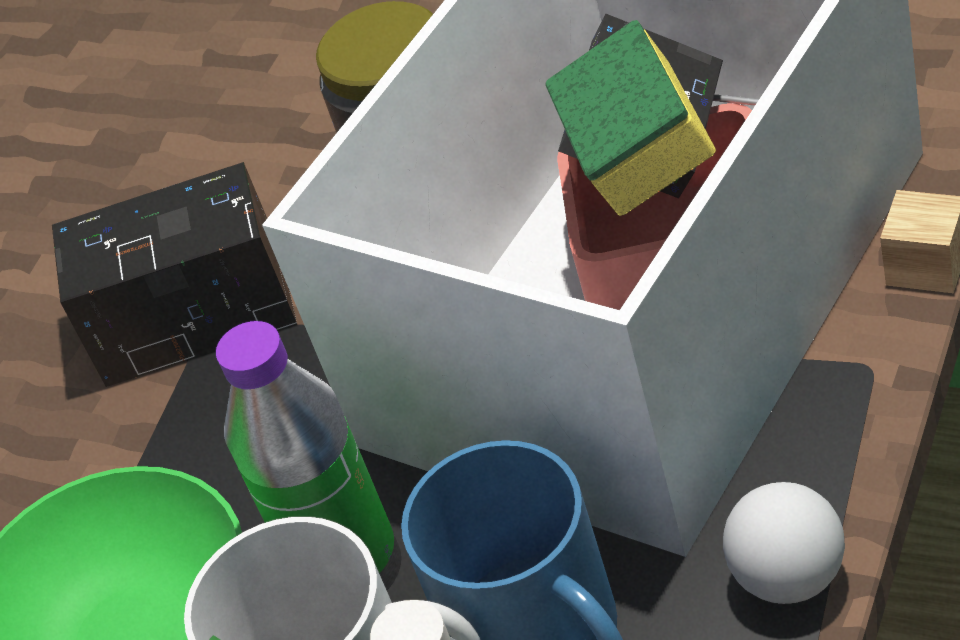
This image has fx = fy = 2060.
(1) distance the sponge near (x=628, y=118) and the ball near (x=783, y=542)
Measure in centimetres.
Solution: The vector from the sponge near (x=628, y=118) to the ball near (x=783, y=542) has a length of 22.1 cm.
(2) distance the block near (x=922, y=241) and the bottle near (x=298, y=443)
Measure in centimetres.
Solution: The vector from the block near (x=922, y=241) to the bottle near (x=298, y=443) has a length of 35.0 cm.
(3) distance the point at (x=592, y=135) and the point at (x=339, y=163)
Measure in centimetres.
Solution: The vector from the point at (x=592, y=135) to the point at (x=339, y=163) has a length of 12.6 cm.
